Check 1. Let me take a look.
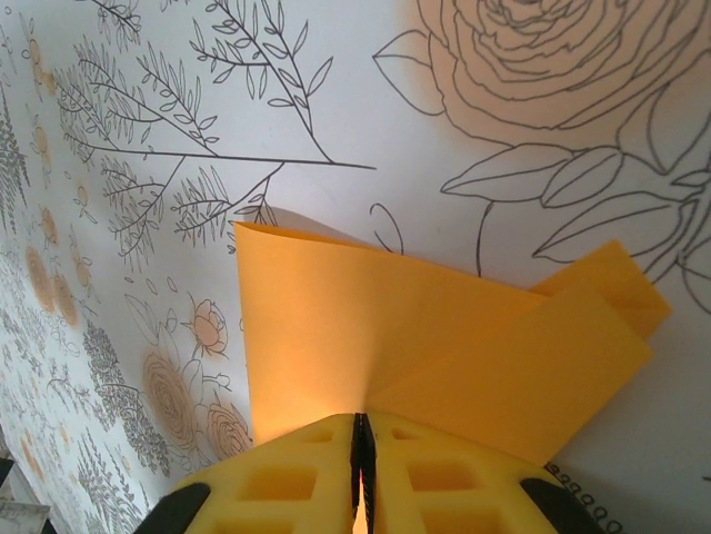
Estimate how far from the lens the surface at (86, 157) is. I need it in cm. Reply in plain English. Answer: About 16 centimetres.
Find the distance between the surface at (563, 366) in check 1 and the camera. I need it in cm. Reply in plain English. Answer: About 6 centimetres.
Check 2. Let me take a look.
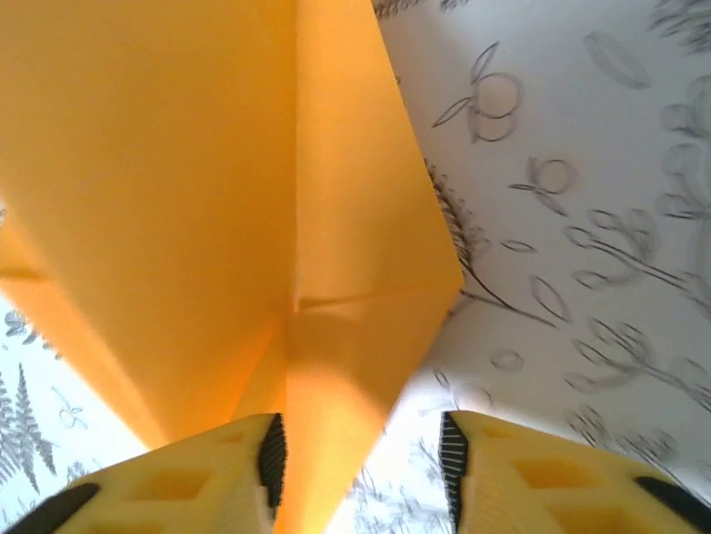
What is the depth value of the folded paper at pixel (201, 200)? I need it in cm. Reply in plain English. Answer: Close to 10 centimetres.
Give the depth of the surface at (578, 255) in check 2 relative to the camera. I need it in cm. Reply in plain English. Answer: Estimated at 9 centimetres.
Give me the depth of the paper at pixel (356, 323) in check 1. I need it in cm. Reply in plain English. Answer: 9 centimetres or so.
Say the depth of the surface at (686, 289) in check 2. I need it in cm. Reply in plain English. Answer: I'd say 8 centimetres.
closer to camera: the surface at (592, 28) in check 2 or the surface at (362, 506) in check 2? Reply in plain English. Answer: The nearer one is the surface at (592, 28) in check 2.
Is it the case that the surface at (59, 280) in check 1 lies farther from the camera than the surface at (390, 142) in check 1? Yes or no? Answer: Yes
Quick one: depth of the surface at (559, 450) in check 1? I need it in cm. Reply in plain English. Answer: 7 centimetres.
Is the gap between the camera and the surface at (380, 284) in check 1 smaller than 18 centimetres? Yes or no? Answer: Yes
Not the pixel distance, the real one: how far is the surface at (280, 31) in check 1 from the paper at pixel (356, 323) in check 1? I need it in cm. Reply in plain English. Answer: Around 6 centimetres.
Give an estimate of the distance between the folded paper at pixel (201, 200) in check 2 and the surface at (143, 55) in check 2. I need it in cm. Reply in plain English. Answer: Roughly 3 centimetres.
